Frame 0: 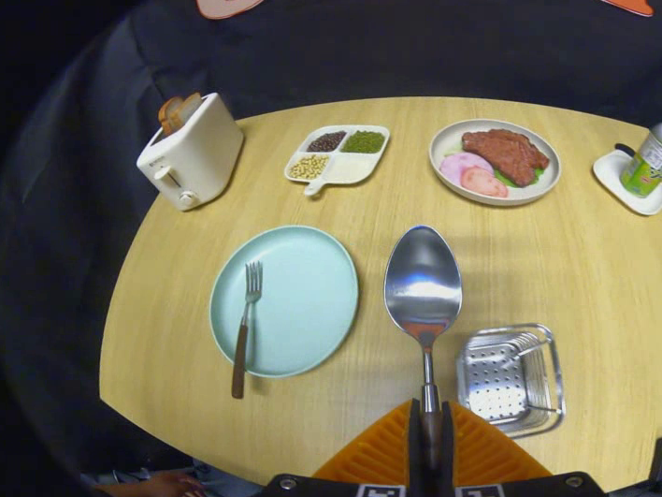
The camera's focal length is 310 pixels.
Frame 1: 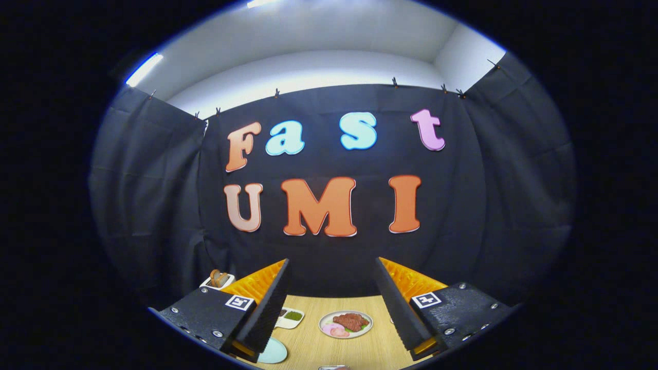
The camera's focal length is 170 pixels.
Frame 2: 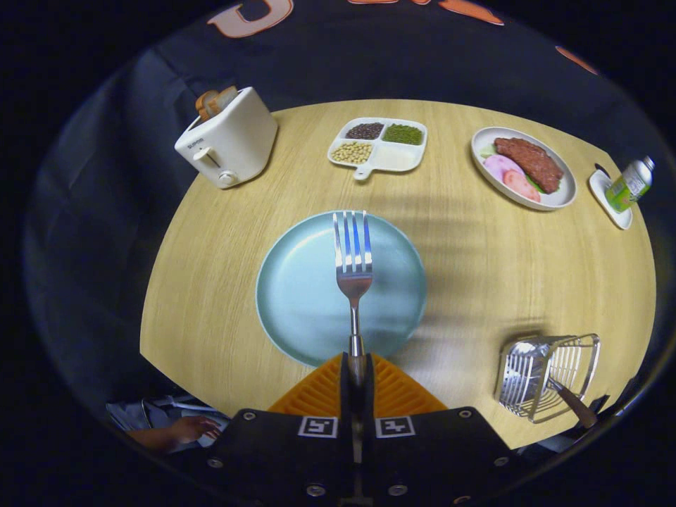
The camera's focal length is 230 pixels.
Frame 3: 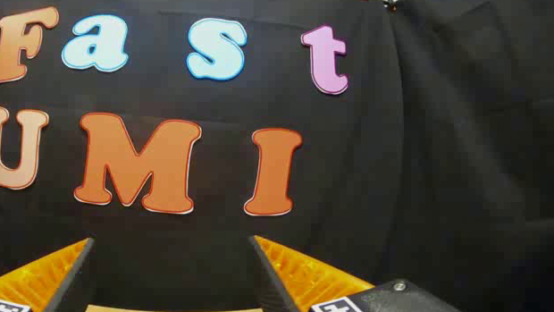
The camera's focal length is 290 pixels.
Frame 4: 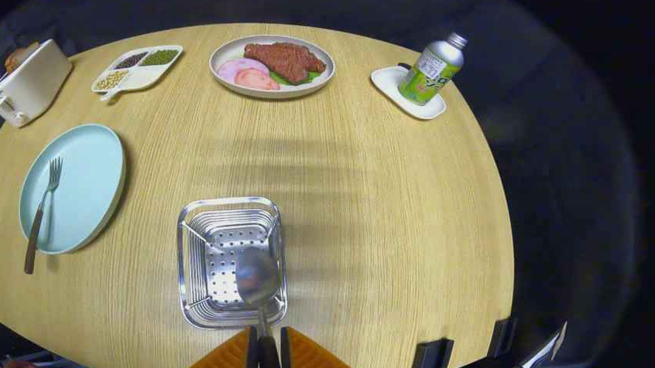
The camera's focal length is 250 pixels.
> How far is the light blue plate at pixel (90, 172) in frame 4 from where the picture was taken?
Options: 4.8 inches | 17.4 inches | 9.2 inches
9.2 inches
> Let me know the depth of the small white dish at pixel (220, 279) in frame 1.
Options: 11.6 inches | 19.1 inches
19.1 inches
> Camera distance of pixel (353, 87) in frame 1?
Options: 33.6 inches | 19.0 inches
33.6 inches
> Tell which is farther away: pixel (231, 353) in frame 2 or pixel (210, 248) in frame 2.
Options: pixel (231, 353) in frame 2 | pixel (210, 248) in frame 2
pixel (210, 248) in frame 2
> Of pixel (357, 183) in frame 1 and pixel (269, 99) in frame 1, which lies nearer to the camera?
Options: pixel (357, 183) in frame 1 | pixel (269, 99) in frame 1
pixel (357, 183) in frame 1
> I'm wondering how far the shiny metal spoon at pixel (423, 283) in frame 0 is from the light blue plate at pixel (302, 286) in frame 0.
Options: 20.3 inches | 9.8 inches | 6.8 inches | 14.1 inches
9.8 inches
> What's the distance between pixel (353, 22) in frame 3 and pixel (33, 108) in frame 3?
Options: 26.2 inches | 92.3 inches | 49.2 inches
49.2 inches
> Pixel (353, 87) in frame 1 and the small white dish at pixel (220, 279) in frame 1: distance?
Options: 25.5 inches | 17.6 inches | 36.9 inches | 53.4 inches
53.4 inches
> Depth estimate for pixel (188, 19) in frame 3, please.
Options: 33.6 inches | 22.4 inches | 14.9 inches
33.6 inches
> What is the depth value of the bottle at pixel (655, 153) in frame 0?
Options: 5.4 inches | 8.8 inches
8.8 inches
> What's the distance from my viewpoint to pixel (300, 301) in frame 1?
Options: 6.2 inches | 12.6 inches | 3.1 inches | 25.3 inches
25.3 inches
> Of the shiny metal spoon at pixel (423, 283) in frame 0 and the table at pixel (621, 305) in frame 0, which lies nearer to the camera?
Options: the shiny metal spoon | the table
the shiny metal spoon
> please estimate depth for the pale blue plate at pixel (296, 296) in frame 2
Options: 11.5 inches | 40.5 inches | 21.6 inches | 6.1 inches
11.5 inches
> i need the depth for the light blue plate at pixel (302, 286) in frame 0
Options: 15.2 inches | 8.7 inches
15.2 inches
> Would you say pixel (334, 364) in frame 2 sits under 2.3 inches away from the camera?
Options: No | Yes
No
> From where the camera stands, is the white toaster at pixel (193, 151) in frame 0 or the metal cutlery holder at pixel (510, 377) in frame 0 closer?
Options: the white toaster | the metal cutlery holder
the metal cutlery holder
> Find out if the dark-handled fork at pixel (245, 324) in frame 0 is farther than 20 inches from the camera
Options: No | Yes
No
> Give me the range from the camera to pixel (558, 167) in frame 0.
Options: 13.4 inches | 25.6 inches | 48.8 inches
13.4 inches
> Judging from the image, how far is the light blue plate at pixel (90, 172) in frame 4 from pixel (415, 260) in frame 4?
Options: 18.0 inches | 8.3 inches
18.0 inches
